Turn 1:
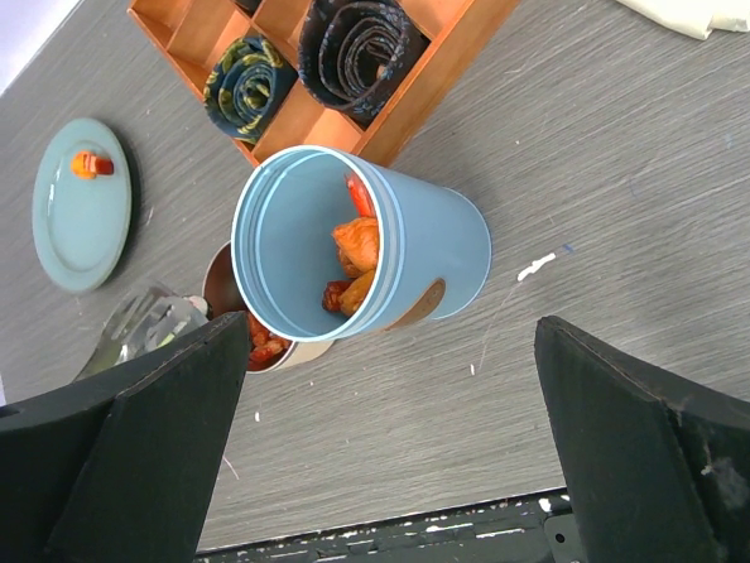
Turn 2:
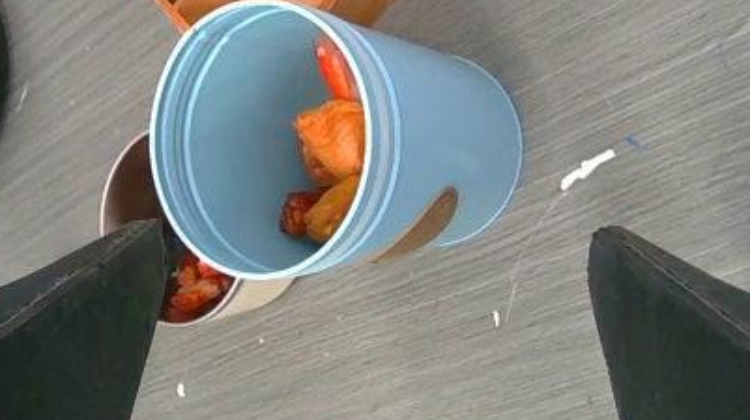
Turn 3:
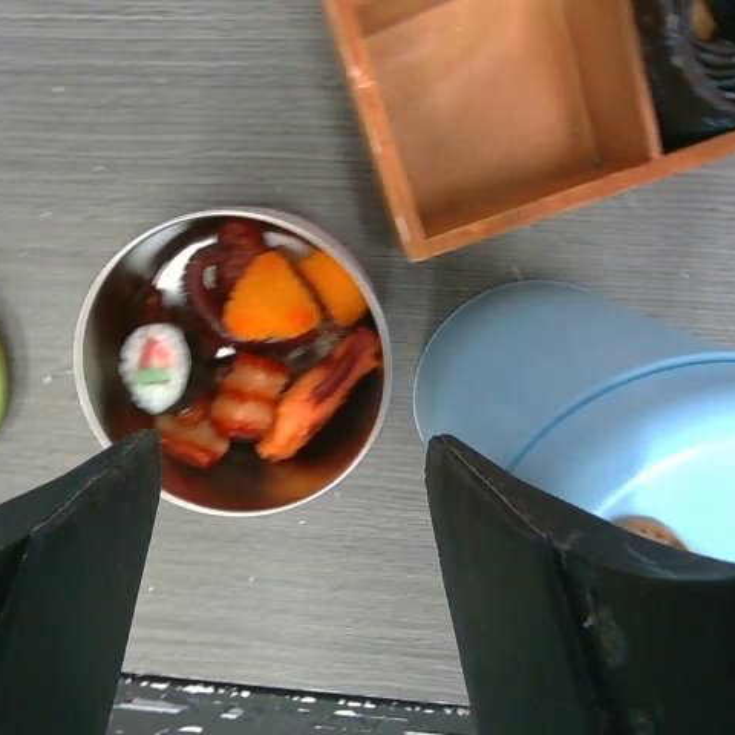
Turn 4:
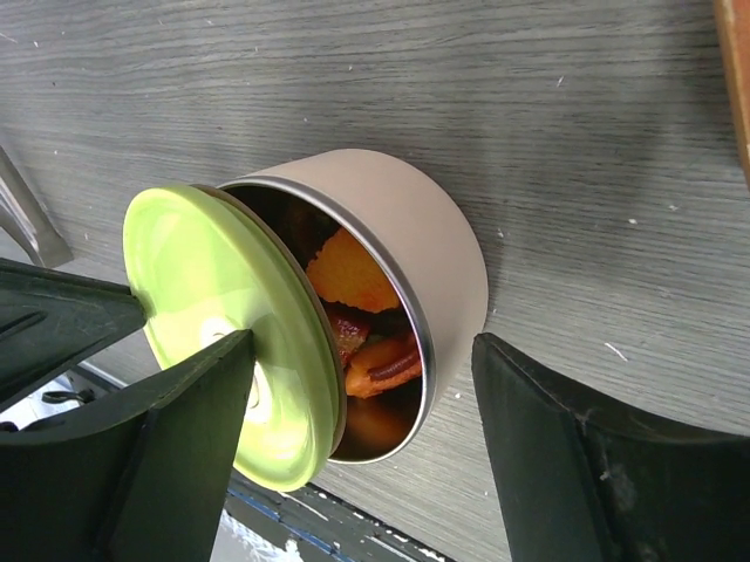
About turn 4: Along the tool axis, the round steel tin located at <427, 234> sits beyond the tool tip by 0.027 m.
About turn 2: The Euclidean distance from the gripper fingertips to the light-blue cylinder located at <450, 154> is 0.155 m.
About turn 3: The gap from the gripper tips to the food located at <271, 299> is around 0.090 m.
